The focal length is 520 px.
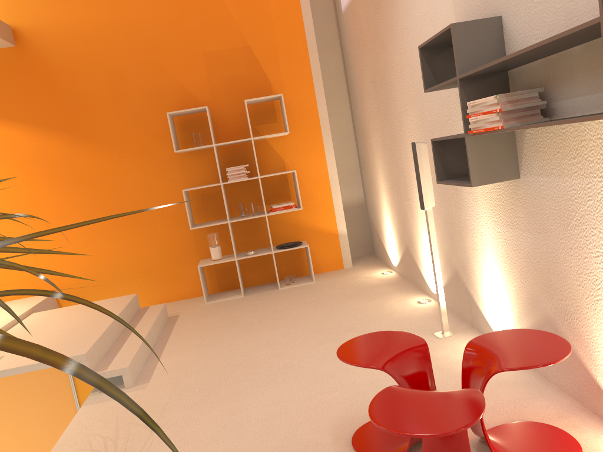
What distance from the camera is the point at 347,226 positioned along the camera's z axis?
645 cm

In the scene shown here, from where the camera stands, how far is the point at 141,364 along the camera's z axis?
390 cm

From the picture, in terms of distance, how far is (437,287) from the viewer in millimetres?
3487

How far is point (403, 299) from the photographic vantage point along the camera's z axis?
447 cm

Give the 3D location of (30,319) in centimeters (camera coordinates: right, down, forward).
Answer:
(-250, 86, 482)

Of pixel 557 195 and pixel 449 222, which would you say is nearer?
pixel 557 195

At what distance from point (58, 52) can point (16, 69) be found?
1.52 ft

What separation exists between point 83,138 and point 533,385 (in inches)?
191

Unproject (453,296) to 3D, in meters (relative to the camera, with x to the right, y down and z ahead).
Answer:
(1.13, 0.52, 3.86)

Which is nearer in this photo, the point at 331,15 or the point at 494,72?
the point at 494,72

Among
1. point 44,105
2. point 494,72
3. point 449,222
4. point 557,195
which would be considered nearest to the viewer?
point 557,195

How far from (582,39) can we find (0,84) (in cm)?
548

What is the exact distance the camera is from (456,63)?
8.21 ft

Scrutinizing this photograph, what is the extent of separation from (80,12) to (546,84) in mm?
4850

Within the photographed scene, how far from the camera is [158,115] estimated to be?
5.59m

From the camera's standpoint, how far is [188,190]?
5.71 m

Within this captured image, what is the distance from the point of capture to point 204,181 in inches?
225

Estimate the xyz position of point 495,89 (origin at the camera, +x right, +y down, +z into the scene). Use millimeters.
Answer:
(942, -665, 2535)

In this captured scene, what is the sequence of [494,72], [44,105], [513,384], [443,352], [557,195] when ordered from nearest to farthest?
[557,195] < [494,72] < [513,384] < [443,352] < [44,105]

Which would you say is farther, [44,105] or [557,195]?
[44,105]

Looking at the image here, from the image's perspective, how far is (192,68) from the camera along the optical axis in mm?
5571

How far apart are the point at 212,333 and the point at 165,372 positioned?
752 mm

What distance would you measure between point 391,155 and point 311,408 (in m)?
2.69
